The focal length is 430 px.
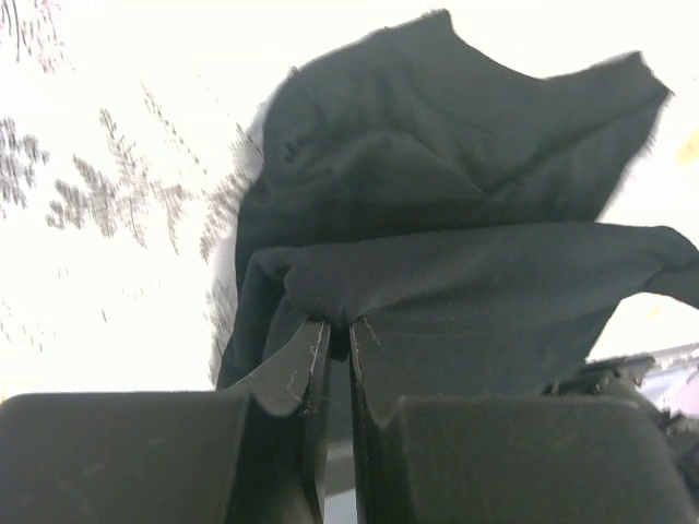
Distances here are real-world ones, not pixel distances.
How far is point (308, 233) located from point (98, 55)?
0.104 meters

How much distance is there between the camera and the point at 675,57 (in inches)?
9.65

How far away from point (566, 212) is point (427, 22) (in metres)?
0.155

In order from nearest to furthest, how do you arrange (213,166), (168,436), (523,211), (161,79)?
(168,436), (161,79), (213,166), (523,211)

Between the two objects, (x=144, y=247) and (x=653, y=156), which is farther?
(x=653, y=156)

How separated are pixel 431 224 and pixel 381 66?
8.7 cm

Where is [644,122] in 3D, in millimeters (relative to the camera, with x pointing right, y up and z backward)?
(186, 88, -259)

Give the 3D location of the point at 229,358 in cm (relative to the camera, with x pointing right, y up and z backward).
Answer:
(-6.0, -5.0, -23.0)

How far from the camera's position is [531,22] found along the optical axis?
194 millimetres

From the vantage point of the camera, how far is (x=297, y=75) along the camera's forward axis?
6.52 inches

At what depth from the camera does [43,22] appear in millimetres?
128

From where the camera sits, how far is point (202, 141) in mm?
166

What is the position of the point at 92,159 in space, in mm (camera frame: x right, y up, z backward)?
(-90, 39, -154)

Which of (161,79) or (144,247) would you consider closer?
(161,79)

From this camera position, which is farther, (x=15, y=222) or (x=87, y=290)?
(x=87, y=290)

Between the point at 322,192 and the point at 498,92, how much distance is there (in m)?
0.103

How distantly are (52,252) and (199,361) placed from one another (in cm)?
9.4

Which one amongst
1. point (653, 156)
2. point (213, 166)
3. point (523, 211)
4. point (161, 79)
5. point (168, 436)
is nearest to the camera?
point (168, 436)

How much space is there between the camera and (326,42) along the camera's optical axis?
0.164 metres

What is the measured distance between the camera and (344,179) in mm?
192

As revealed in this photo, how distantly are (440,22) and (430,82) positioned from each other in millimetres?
24

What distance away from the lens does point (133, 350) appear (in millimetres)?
210

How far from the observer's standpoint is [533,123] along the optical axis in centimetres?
22.9
